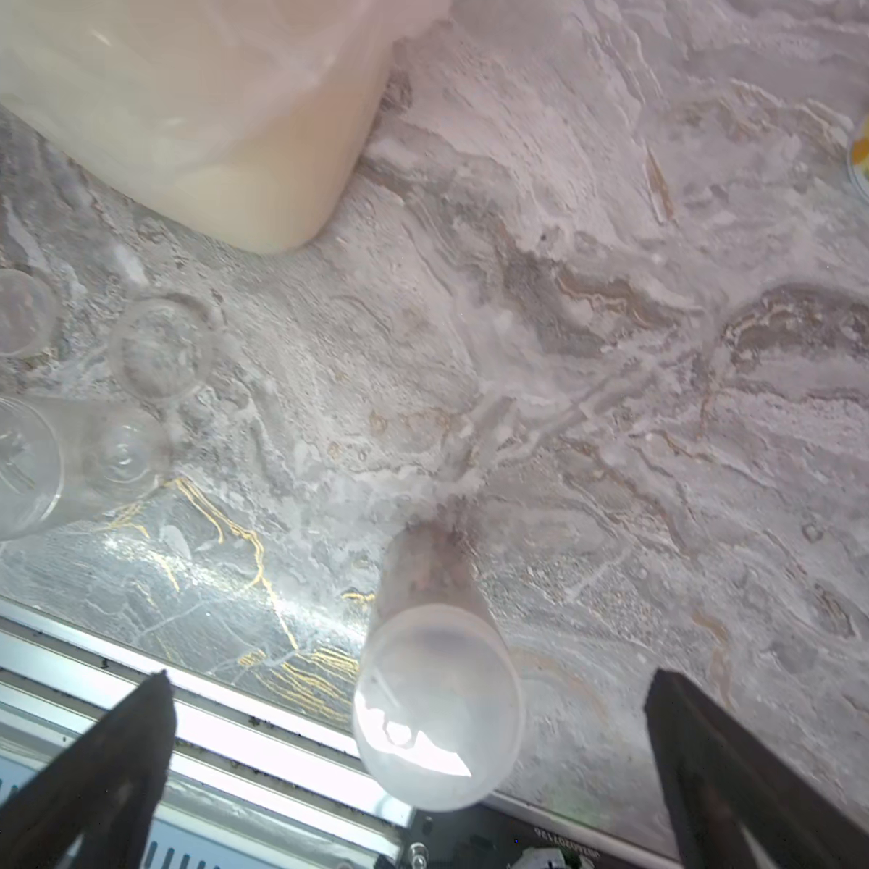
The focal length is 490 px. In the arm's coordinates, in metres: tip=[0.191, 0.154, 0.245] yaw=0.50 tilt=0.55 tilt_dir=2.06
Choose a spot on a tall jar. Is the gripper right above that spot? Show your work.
Tall jar: at (433, 678)
Going straight down, the gripper lands at: (408, 610)
Offset right in the image ≈ 0.007 m
Offset up in the image ≈ -0.018 m
Image right, in the arm's axes = (cos(yaw), sin(yaw)) = (cos(0.50), sin(0.50)) = (0.878, 0.479)
Image up, in the arm's axes = (-sin(yaw), cos(yaw)) = (-0.479, 0.878)
Move = offset right * image right + offset up * image up = 0.007 * (0.878, 0.479) + (-0.018) * (-0.479, 0.878) = (0.015, -0.012) m
New position = tip + move = (0.191, 0.154) + (0.015, -0.012) = (0.206, 0.142) m
Distance to move = sqrt(0.015^2 + (-0.012)^2) = 0.019 m
Lined up (within 0.02 m)? 0.019 < 0.02, so yes
